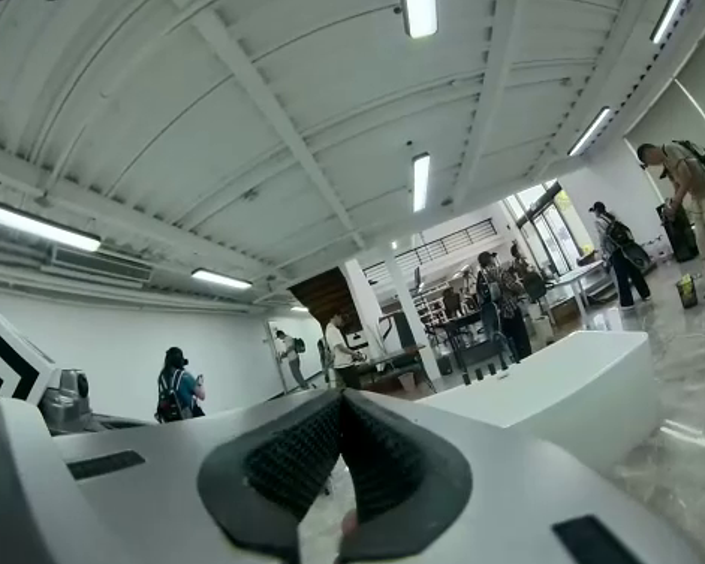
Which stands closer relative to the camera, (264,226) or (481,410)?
(481,410)

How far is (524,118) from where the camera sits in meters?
2.214

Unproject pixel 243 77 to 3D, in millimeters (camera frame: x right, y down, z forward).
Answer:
(-652, -1246, 991)

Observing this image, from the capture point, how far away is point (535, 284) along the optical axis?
3220 millimetres

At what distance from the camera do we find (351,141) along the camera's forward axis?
6.551 ft

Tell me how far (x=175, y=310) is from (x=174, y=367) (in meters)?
1.896

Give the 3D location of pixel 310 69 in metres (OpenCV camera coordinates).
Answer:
(-0.276, -1.469, 1.192)

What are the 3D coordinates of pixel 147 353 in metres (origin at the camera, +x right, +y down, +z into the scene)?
(-3.031, 1.094, 2.561)

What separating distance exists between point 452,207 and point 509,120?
184.2 cm

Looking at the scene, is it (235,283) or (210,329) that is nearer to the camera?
(235,283)

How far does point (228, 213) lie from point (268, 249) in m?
1.182

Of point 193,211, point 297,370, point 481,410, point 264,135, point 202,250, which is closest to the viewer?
point 481,410

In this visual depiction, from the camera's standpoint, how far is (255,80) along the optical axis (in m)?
1.047

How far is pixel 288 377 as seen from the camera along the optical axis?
5202 millimetres

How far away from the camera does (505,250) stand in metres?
6.337

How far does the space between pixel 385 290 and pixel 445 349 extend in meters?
2.082

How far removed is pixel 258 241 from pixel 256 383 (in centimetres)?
327.5

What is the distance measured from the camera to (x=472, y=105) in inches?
73.86

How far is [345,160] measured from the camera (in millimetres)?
2241

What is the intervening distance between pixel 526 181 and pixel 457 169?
211.3cm

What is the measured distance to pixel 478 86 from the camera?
1628mm

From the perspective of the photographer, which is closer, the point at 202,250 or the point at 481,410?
the point at 481,410

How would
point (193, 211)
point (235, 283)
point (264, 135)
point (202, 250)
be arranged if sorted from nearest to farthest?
point (264, 135) → point (193, 211) → point (202, 250) → point (235, 283)
